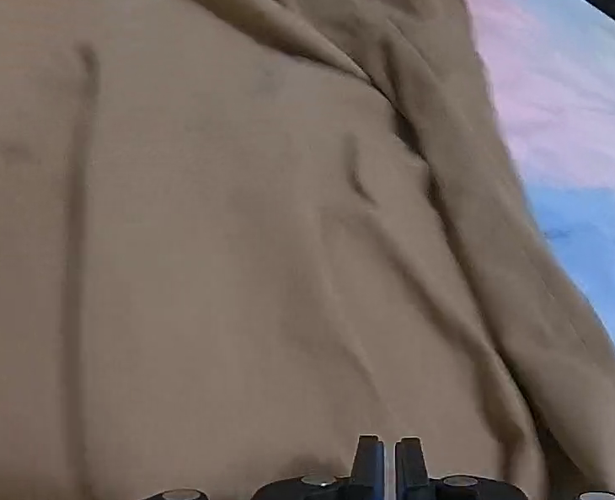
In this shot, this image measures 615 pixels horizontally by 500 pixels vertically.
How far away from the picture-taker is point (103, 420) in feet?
0.553

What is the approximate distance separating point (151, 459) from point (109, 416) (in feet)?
0.055

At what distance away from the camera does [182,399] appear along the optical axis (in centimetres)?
18.3

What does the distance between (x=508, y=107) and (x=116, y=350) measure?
366 millimetres

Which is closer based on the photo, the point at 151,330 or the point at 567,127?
the point at 151,330

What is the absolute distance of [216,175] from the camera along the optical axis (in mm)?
239

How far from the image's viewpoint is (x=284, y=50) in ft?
1.079

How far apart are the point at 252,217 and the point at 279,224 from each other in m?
0.011

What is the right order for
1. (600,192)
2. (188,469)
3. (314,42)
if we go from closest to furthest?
1. (188,469)
2. (314,42)
3. (600,192)

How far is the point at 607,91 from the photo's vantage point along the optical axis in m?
0.600

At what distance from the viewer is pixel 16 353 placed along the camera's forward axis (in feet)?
0.552

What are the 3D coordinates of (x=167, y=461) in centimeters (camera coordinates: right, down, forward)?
(-4.1, 5.9, 17.0)

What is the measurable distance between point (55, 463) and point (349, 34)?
291 millimetres

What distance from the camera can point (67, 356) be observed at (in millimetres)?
174

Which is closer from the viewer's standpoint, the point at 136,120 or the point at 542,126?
the point at 136,120

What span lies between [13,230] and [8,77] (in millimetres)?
76

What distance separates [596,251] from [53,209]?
0.344m

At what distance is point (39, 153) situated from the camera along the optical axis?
0.211 meters

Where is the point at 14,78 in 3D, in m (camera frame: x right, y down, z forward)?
(-0.117, -0.069, 0.225)

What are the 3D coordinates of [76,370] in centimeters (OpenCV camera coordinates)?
(-6.8, 3.3, 17.3)

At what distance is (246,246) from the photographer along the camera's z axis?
0.223m

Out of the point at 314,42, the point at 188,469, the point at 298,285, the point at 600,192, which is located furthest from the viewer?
the point at 600,192

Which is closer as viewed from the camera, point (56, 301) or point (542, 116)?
point (56, 301)
